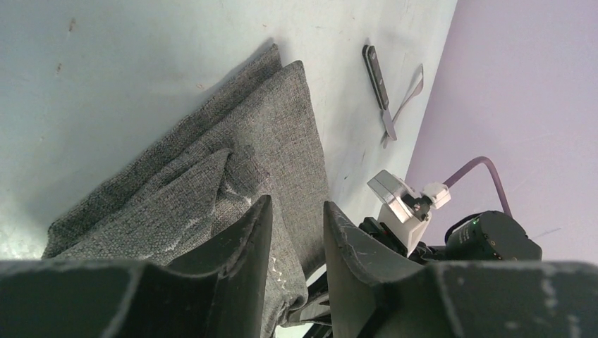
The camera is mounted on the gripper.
**Is the dark-handled knife within a radius of 50 cm around the gripper fingertips?**
Yes

**The cloth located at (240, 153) is how far from the camera?**
14.5 cm

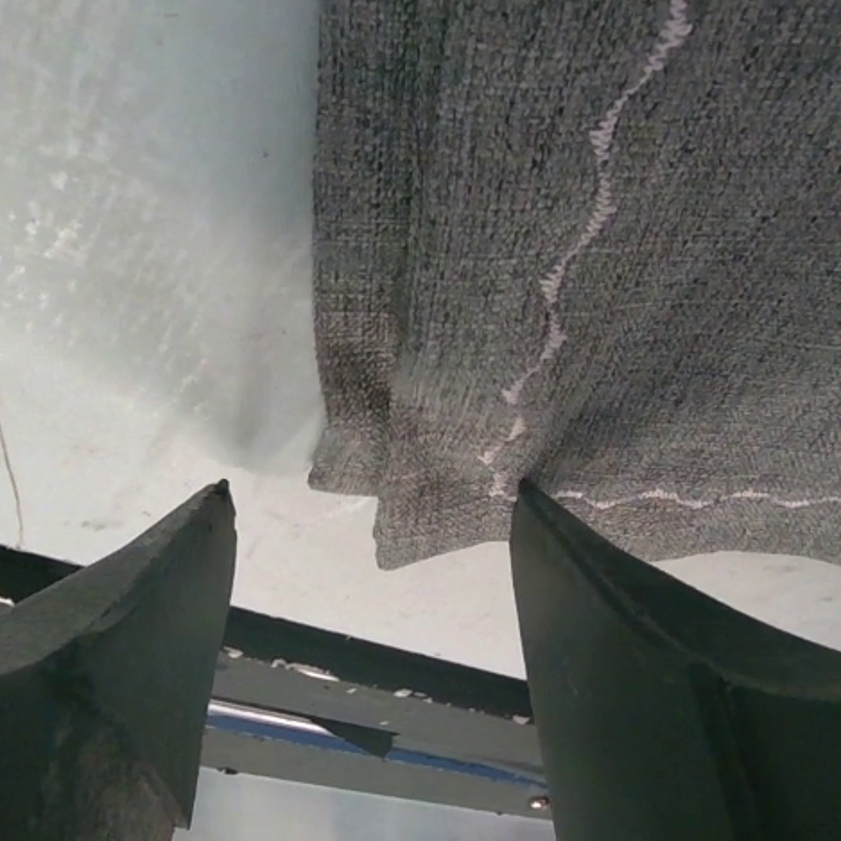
**Is the cloth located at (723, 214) within a radius of 10 cm around the gripper fingertips?**
Yes

